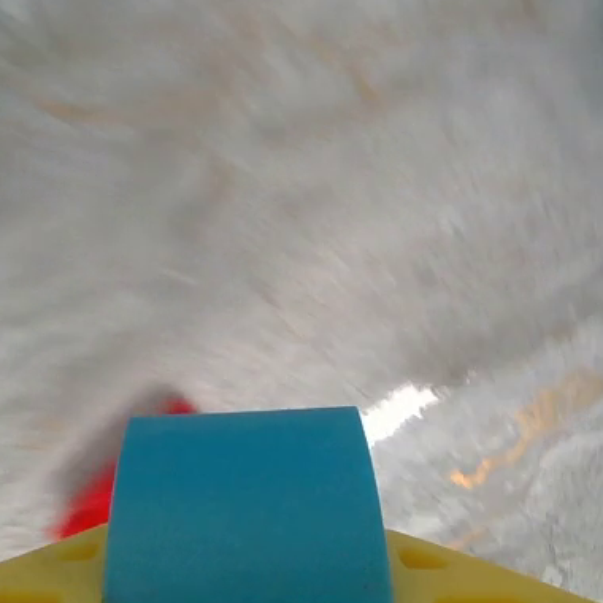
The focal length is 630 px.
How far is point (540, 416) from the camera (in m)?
0.189
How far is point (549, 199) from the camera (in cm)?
18.0
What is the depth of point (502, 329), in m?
0.184
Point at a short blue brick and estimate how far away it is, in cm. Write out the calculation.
Pixel: (251, 591)
Endpoints: (107, 558), (387, 558)
Span in pixels = 387 − 107 = 280 px
Real span ≈ 3.2 cm
Distance = focal length × real span ÷ span in pixels = 630 × 3.2 ÷ 280 = 7.2 cm
